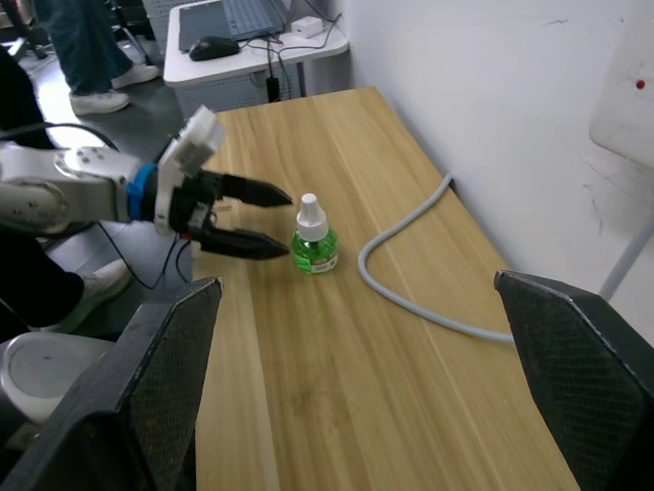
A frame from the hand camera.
Of the spot at 508,148 and the spot at 239,225, which one is farther from the camera?
A: the spot at 508,148
B: the spot at 239,225
B
What's the 3D distance the spot at 567,442 to the spot at 476,58?
A: 412 millimeters
B: 225 millimeters
A
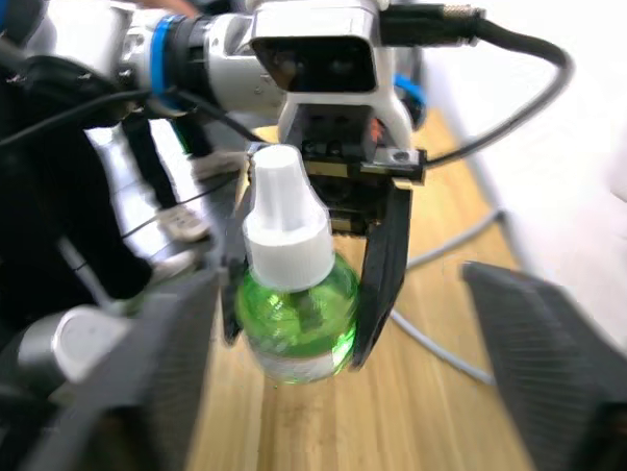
Of the spot at 177,307 and the spot at 334,159, which one is farther from the camera?
A: the spot at 334,159
B: the spot at 177,307
A
What's the 3D distance the spot at 177,307 to the spot at 608,77?
A: 492 millimeters
B: 315 millimeters
C: 202 millimeters
D: 129 millimeters
B
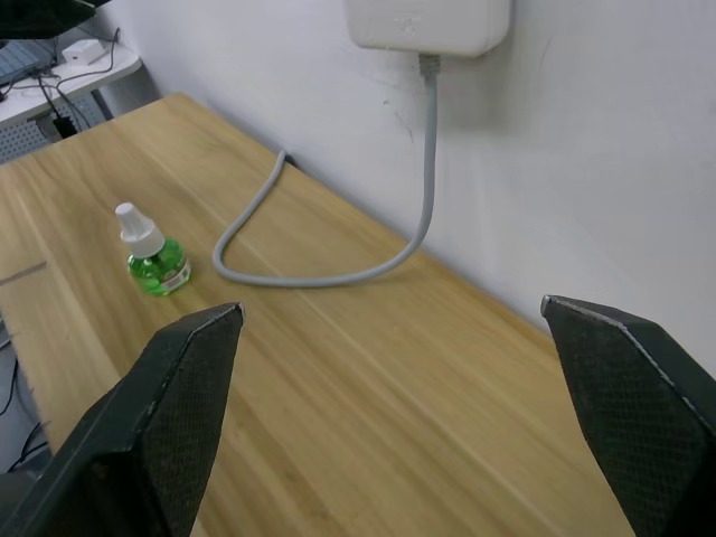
Of the spot at 576,314 and the spot at 246,484, which one is farther from the camera?
A: the spot at 576,314
B: the spot at 246,484
B
What's the 3D distance the spot at 355,457 to the spot at 246,484?
A: 121 millimeters
B: 36 millimeters
C: 66 millimeters
D: 20 millimeters
C
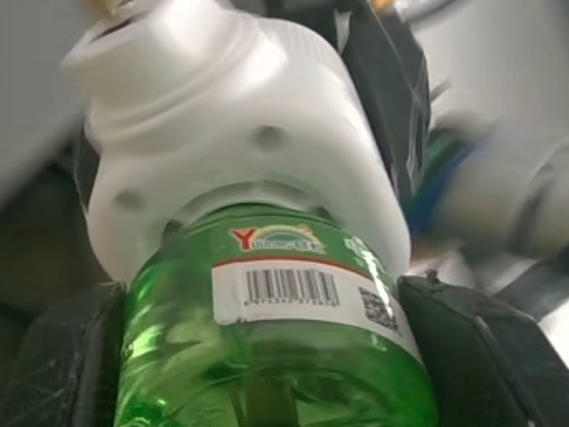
Of the spot at 467,164 and the spot at 325,75, which one is farther from the camera?
A: the spot at 467,164
B: the spot at 325,75
A
What's the 3D distance the spot at 22,368 to the spot at 202,290?
A: 227 millimeters
B: 107 millimeters
C: 24 millimeters
D: 51 millimeters
C
